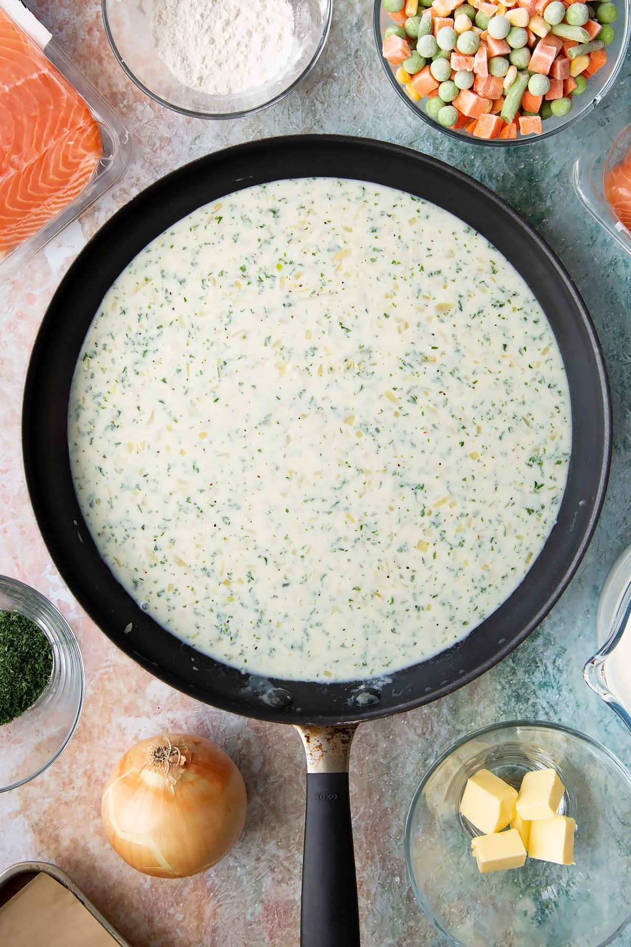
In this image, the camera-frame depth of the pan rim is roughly 0.486 meters.
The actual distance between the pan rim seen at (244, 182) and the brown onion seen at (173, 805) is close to 0.324 meters.
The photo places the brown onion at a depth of 0.478 meters.
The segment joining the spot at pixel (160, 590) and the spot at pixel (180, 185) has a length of 0.211 meters.
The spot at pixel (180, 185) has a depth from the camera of 0.480 meters.
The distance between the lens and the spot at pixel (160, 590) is 0.492 meters.
